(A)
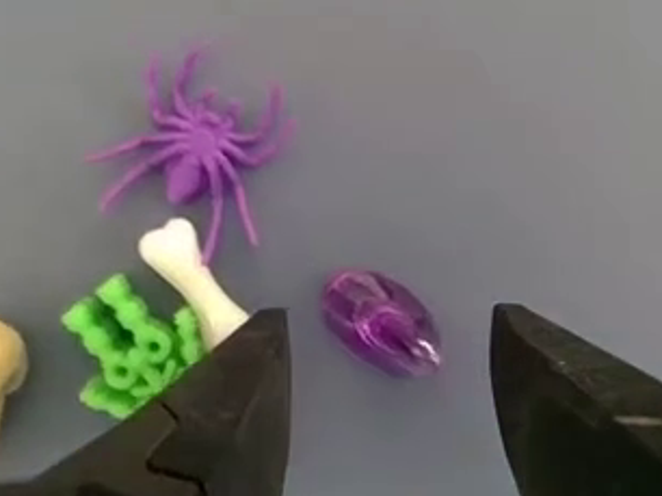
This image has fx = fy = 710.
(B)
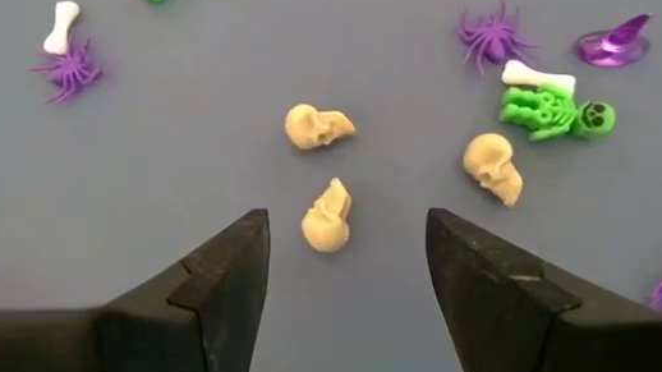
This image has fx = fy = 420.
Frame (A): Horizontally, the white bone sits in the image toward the left.
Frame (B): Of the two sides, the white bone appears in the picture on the right.
